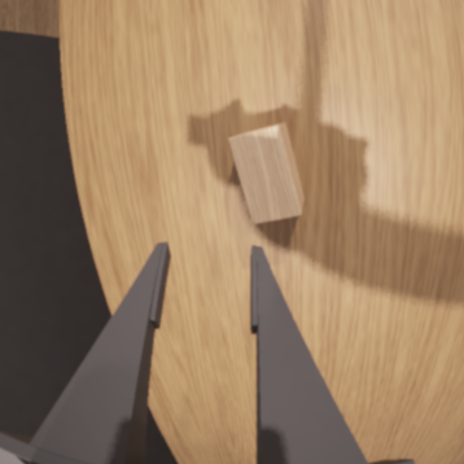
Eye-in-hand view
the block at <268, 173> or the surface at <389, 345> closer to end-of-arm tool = block at <268, 173>
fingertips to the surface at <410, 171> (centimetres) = 23.6
